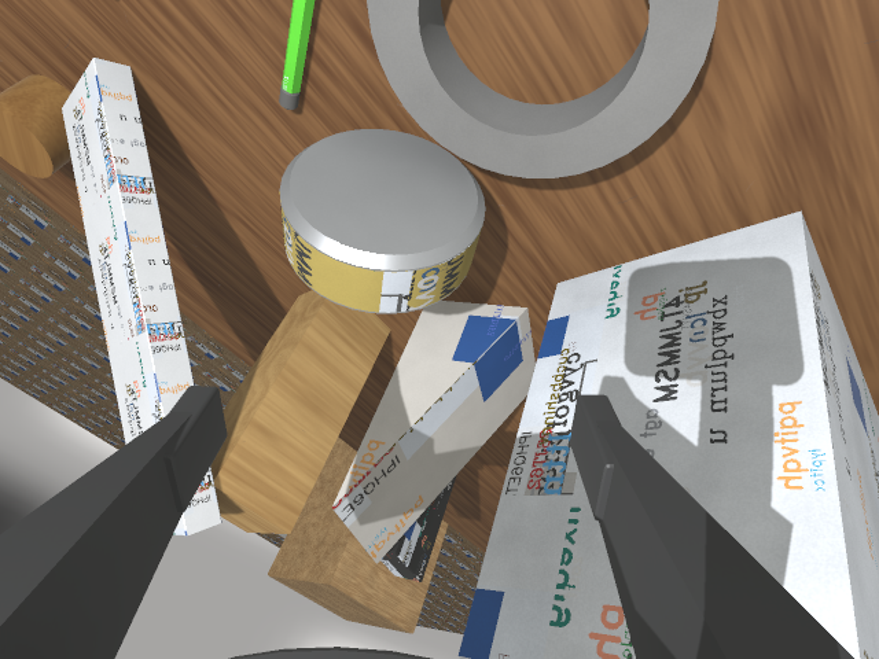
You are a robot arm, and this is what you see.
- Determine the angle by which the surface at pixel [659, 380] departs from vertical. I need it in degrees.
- 0 deg
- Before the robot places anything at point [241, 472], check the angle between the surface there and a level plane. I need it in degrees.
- 90 deg
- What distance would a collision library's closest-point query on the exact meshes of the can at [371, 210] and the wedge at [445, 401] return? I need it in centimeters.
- 6.4 cm
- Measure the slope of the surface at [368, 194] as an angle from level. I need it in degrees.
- 90 deg
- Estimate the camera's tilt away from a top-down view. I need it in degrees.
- 53 deg
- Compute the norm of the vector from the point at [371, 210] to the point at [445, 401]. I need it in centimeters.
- 11.8 cm
